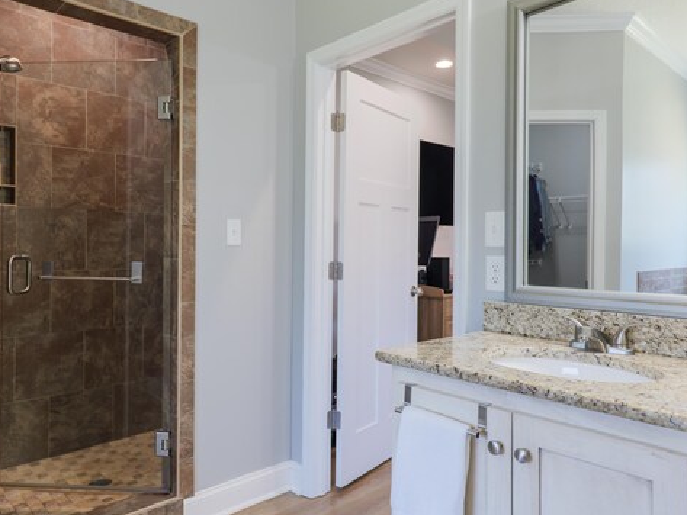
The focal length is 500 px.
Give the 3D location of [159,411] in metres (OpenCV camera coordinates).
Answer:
(-0.82, 0.68, 2.21)

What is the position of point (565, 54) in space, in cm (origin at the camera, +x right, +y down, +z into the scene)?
(70, -64, 162)

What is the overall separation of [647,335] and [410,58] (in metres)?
2.50

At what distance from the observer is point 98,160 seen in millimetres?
2673

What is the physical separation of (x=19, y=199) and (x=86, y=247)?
1.27ft

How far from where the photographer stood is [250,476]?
2.34 m

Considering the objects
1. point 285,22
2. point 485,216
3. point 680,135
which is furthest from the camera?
point 285,22

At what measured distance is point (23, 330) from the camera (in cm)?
257

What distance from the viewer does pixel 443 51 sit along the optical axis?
322 cm

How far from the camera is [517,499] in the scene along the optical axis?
1.15 meters

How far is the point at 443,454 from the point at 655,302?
0.72m

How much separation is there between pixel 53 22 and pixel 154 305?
178 centimetres

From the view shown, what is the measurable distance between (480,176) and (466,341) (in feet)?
1.91

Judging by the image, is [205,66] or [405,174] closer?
[205,66]

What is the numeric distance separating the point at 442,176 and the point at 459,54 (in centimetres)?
229

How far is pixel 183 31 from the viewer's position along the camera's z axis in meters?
2.05

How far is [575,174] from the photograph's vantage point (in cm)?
163

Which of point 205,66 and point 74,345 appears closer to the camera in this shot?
point 205,66

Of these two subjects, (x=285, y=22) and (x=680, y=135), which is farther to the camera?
(x=285, y=22)

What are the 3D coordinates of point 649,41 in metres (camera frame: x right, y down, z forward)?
(0.89, -0.63, 1.50)

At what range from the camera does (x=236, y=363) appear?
2.29 meters

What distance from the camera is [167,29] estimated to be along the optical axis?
79.2 inches

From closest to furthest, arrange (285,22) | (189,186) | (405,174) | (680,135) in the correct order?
1. (680,135)
2. (189,186)
3. (285,22)
4. (405,174)
